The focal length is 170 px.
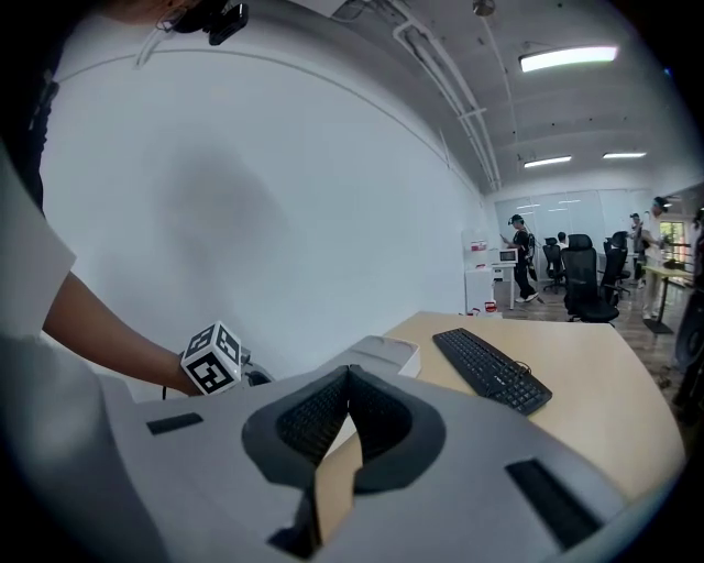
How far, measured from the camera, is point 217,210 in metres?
0.341

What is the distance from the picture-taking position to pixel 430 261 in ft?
3.585

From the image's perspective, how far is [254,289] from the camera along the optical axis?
1.353ft

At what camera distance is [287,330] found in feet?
1.546

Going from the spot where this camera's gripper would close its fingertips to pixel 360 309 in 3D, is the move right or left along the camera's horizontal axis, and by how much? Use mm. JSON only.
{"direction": "right", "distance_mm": 41}

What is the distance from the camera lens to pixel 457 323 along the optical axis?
703 mm

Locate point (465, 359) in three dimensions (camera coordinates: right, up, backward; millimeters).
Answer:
(343, -227, -419)

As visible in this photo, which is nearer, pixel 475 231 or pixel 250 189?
pixel 250 189

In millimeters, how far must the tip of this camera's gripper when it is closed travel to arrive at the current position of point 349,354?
397

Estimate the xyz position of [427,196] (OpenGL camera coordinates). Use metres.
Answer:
(0.567, 0.658, -1.107)

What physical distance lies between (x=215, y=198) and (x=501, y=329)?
3.546 feet

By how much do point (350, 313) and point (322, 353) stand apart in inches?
6.99

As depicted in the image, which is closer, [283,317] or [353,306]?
[283,317]

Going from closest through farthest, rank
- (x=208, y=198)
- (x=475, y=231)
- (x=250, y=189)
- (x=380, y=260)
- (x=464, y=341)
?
(x=208, y=198)
(x=250, y=189)
(x=464, y=341)
(x=380, y=260)
(x=475, y=231)

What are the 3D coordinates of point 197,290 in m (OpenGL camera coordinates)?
(-0.372, -0.017, -0.317)

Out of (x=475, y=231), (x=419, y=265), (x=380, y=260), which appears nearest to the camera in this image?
(x=380, y=260)

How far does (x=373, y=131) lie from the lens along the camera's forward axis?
74.1 centimetres

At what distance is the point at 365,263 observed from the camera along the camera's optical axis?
0.683m

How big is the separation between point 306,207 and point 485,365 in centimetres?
72.4

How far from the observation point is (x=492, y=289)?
153.1 centimetres

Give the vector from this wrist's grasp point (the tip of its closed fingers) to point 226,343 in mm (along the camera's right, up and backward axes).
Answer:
(-169, -31, -87)

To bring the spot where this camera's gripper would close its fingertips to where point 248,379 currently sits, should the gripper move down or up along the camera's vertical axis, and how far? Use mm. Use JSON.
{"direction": "down", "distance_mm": 103}

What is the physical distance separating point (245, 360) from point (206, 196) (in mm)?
413

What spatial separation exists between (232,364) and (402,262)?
82.8cm

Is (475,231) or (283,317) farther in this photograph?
(475,231)

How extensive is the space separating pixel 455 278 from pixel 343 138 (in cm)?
148.8

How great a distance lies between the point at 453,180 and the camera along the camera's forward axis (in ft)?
5.429
